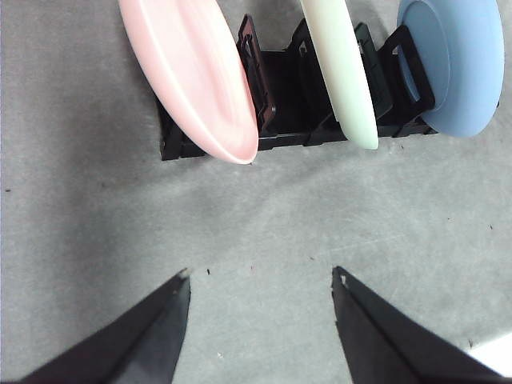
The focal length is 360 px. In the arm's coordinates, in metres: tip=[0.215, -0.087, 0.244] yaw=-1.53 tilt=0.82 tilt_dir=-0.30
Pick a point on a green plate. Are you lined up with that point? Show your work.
Green plate: at (341, 65)
Where the gripper would land if it went straight down: (179, 322)
Gap right in the image ≈ 0.088 m
Gap up in the image ≈ 0.178 m
Image right, in the arm's axes = (cos(yaw), sin(yaw)) = (cos(-1.53), sin(-1.53)) = (0.041, -0.999)
Image up, in the arm's axes = (-sin(yaw), cos(yaw)) = (0.999, 0.041)
Move = gap right × image right + gap up × image up = 0.088 × (0.041, -0.999) + 0.178 × (0.999, 0.041) = (0.181, -0.081) m
Goal = tip + move = (0.215, -0.087) + (0.181, -0.081) = (0.396, -0.168) m
Length of the move = √(0.181² + (-0.081)²) = 0.198 m
Lined up (within 0.02 m)? 0.198 ≥ 0.02, so no
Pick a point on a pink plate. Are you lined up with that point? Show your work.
Pink plate: at (191, 73)
Where the gripper would land if it went straight down: (179, 322)
Gap right in the image ≈ -0.017 m, after correcting for the viewing angle (in raw pixels, the point is right of the landing spot)
Gap up in the image ≈ 0.194 m
Image right, in the arm's axes = (cos(yaw), sin(yaw)) = (cos(-1.53), sin(-1.53)) = (0.041, -0.999)
Image up, in the arm's axes = (-sin(yaw), cos(yaw)) = (0.999, 0.041)
Move = gap right × image right + gap up × image up = -0.017 × (0.041, -0.999) + 0.194 × (0.999, 0.041) = (0.193, 0.025) m
Goal = tip + move = (0.215, -0.087) + (0.193, 0.025) = (0.408, -0.062) m
Length of the move = √(0.193² + 0.025²) = 0.195 m
Lined up (within 0.02 m)? 0.195 ≥ 0.02, so no
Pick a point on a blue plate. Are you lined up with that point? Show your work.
Blue plate: at (459, 65)
Where the gripper would land if it went straight down: (179, 322)
Gap right in the image ≈ 0.231 m
Gap up in the image ≈ 0.229 m
Image right, in the arm's axes = (cos(yaw), sin(yaw)) = (cos(-1.53), sin(-1.53)) = (0.041, -0.999)
Image up, in the arm's axes = (-sin(yaw), cos(yaw)) = (0.999, 0.041)
Move = gap right × image right + gap up × image up = 0.231 × (0.041, -0.999) + 0.229 × (0.999, 0.041) = (0.238, -0.221) m
Goal = tip + move = (0.215, -0.087) + (0.238, -0.221) = (0.453, -0.308) m
Length of the move = √(0.238² + (-0.221)²) = 0.325 m
Lined up (within 0.02 m)? 0.325 ≥ 0.02, so no
